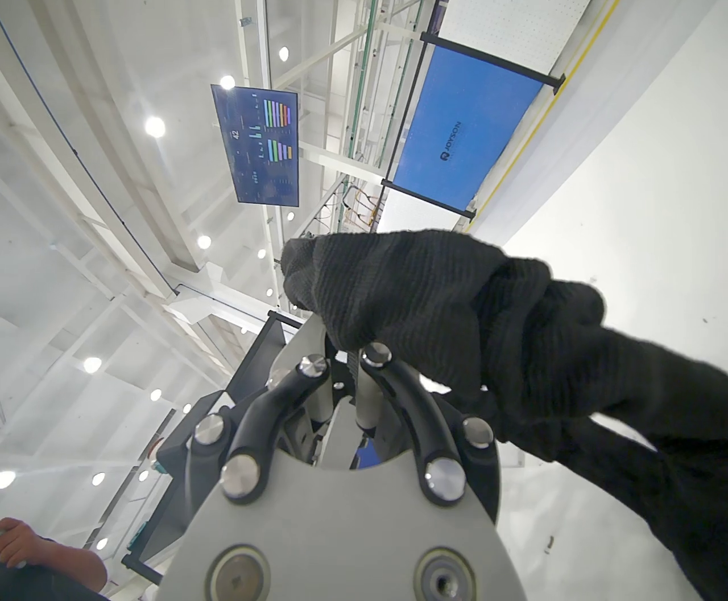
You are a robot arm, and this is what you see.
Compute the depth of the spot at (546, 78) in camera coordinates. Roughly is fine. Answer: 209cm
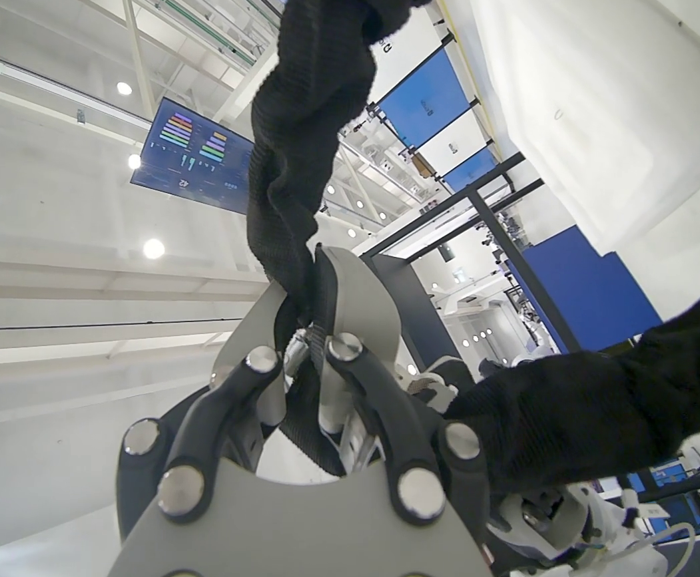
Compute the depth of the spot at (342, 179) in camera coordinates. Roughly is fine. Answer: 614cm
